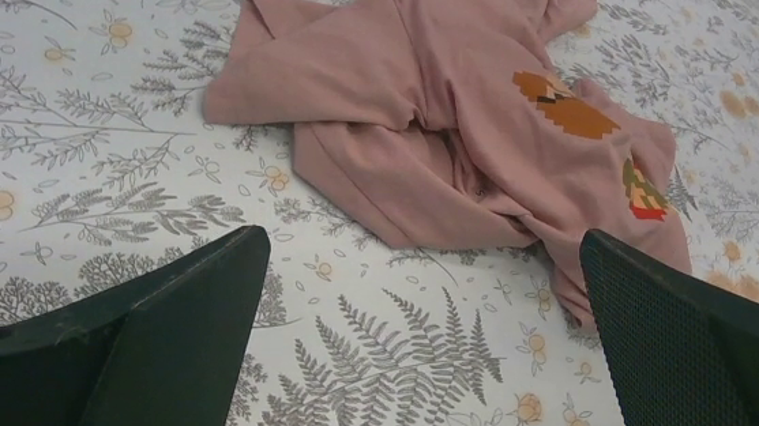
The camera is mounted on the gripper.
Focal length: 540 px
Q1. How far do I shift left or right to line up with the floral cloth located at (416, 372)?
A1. left: 0.4 cm

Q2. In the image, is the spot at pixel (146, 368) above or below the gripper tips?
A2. below

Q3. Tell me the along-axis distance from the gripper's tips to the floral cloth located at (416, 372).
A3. around 3.5 cm

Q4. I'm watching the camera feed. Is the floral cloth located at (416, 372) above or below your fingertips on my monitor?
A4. below

